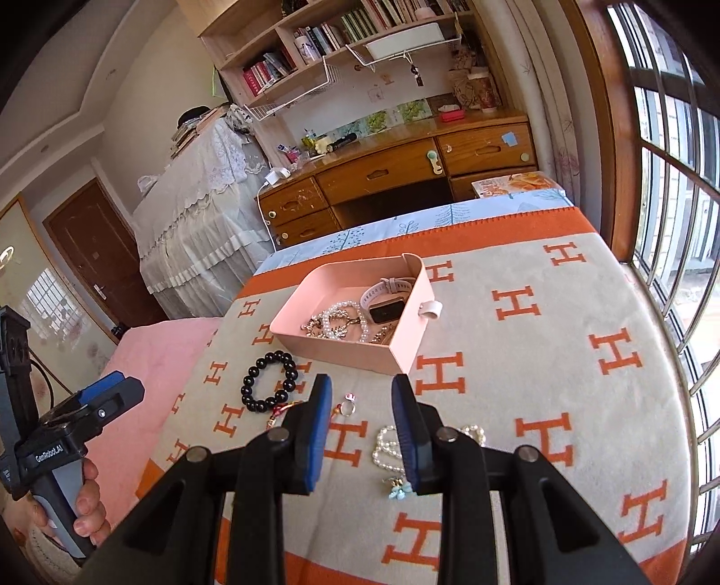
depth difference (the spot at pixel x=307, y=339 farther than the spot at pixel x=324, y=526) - 113 mm.
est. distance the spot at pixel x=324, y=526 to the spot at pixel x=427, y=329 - 219 mm.
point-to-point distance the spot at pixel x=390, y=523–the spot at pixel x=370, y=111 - 1589 mm.
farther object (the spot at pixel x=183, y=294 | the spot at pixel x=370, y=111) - The spot at pixel x=183, y=294.
